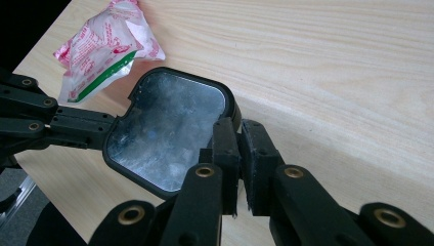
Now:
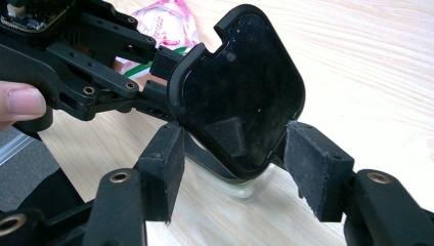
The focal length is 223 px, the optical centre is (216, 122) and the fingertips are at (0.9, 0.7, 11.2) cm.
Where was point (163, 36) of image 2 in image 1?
[116, 42]
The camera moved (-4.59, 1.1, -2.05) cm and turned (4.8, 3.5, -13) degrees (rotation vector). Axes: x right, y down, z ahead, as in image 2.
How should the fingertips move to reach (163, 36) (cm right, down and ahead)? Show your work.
Same point in image 1: (116, 42)
Lens distortion: small
With the camera's turn undone = (116, 42) rotated by (-4.8, -3.5, 13) degrees = (121, 39)
Parallax in x = 121 − 163 = -42 px
Pixels from centre = 121 − 216 = -95 px
Depth = (focal length × move right − pixels from centre × move ahead) ÷ parallax = (223 × (-4.59) − (-95) × (-2.05)) ÷ (-42) = (-1023.57 − 194.75) ÷ (-42) = -1218.32 ÷ (-42) = 29.0 cm
Right of the camera ≈ -7.0 cm
Down from the camera ≈ -11.3 cm
Offset = (right, down, depth) − fingertips = (-7.0, -11.3, 29.0) − (0.9, 0.7, 11.2) = (-7.9, -12.0, 17.8) cm
Would closing now pinch that exact spot? no
